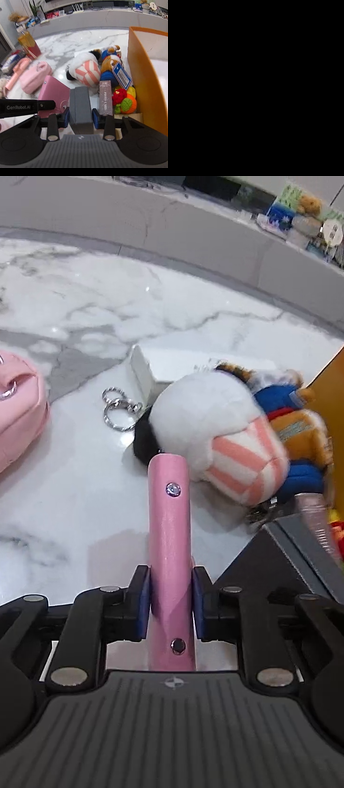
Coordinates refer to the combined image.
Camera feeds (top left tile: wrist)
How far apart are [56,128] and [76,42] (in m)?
0.481

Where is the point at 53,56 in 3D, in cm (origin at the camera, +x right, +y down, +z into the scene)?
(-14.3, -13.5, 43.6)

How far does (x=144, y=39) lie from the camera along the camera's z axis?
23.9 cm

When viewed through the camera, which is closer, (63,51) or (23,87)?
(23,87)

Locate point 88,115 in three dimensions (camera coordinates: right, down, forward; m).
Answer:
(0.006, 0.039, 0.112)

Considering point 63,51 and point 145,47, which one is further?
point 63,51

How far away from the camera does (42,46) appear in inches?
22.30

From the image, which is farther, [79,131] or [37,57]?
[37,57]

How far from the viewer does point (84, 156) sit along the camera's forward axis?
4.1 centimetres

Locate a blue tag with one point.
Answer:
(122, 75)

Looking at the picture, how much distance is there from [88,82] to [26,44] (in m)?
0.418

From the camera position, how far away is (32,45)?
43.4 centimetres

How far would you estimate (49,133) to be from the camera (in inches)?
2.41

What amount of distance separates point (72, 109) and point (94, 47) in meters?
0.363

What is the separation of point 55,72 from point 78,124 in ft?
0.948

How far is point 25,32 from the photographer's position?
38.0 cm

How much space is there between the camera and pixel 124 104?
15.9cm

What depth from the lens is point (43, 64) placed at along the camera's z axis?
32.7 centimetres

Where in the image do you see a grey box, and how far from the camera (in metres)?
(80, 109), 0.119 metres
